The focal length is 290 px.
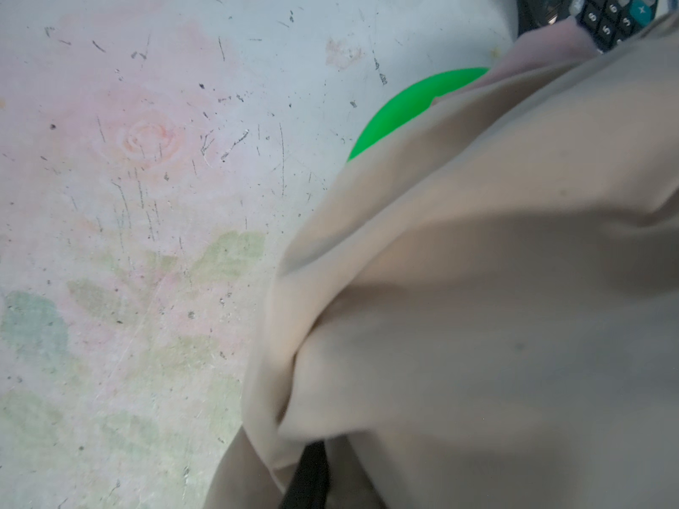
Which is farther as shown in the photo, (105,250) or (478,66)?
(478,66)

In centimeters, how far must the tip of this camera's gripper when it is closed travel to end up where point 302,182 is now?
15.6

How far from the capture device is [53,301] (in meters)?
0.183

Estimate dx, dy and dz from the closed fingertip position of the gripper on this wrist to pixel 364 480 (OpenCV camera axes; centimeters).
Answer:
(0.0, -0.4, -2.8)

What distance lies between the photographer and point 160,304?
0.188m

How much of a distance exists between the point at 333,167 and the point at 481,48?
0.532 feet

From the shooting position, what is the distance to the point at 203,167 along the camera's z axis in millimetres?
203

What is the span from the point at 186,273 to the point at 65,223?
77 millimetres

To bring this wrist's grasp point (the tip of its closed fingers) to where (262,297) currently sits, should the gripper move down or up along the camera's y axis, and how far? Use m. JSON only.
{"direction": "up", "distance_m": 0.026}

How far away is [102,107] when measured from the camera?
0.203 m

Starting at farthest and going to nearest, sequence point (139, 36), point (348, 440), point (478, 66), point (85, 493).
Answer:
point (478, 66)
point (139, 36)
point (85, 493)
point (348, 440)

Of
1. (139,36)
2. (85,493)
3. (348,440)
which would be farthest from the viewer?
(139,36)

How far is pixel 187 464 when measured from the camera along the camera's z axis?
0.176 m

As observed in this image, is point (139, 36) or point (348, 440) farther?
point (139, 36)

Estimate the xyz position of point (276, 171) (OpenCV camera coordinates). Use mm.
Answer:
(-44, -54, 207)

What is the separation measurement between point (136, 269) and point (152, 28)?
0.158 m

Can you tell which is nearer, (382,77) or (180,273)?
(180,273)

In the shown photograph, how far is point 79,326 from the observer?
0.182 metres

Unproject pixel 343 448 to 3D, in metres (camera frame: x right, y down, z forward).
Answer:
(0.001, 0.045, 0.069)

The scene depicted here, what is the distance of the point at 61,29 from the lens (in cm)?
20.8

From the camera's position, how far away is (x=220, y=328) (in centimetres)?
18.9

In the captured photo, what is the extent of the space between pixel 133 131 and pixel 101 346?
0.427 feet

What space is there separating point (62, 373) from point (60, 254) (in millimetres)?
67

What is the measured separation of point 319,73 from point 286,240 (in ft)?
0.400

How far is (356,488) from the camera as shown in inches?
2.48

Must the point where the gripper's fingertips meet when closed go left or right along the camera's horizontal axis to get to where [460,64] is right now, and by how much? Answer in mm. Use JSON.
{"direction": "right", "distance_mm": 94}

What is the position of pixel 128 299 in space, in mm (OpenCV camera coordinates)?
(-130, 26, 187)
